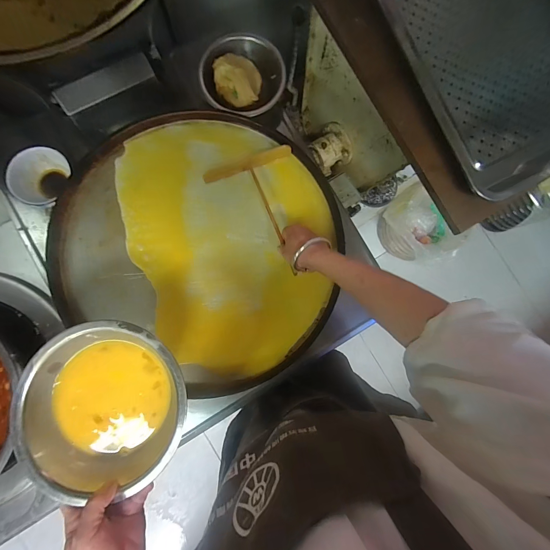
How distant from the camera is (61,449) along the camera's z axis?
334 millimetres

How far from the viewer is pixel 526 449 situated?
0.168 m

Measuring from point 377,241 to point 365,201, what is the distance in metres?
0.477

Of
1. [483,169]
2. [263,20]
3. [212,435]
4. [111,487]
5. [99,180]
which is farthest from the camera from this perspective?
[212,435]

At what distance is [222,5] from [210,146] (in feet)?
1.296

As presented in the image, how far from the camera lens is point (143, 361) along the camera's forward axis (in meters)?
0.359

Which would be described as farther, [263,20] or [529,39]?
[263,20]

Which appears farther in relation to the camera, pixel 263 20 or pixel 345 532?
pixel 263 20

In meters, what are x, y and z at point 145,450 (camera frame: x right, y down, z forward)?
(-0.163, 0.221, 0.351)

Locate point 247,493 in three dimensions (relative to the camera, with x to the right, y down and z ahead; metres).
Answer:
(-0.025, 0.200, 0.255)

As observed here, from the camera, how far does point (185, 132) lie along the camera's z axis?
1.812 feet

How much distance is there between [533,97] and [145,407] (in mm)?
788

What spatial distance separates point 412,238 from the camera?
1109mm

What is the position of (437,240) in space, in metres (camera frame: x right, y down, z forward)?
(0.740, -0.159, 1.268)

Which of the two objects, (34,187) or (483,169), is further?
(34,187)

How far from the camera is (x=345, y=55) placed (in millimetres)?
648

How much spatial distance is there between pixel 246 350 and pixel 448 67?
0.630 meters

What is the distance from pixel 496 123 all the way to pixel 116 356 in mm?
702

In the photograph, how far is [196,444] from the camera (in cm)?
127.3

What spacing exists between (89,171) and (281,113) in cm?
39.9

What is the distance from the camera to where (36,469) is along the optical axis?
315mm

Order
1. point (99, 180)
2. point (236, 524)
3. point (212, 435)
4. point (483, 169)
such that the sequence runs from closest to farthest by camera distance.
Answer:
point (236, 524)
point (483, 169)
point (99, 180)
point (212, 435)

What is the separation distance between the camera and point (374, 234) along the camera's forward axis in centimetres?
137.4
